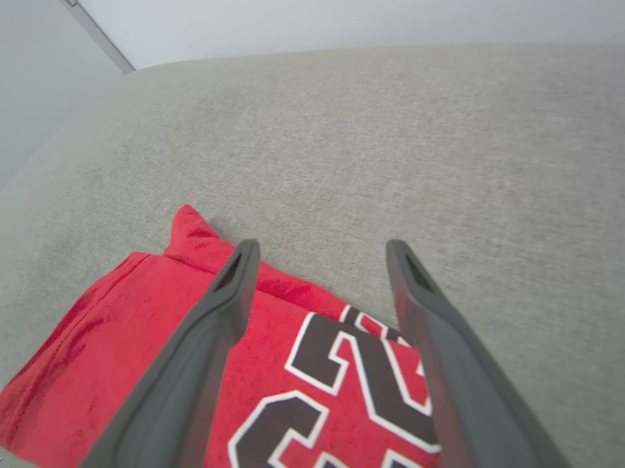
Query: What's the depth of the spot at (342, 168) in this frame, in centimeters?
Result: 24.3 centimeters.
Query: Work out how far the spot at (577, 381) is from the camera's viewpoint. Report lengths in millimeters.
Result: 133 millimeters.
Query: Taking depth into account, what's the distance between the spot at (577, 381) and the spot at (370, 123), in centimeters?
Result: 21.4 centimeters.
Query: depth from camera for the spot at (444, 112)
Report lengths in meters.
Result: 0.246 meters.
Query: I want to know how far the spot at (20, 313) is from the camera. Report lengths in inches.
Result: 11.0 inches.
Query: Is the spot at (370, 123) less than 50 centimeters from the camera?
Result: Yes.
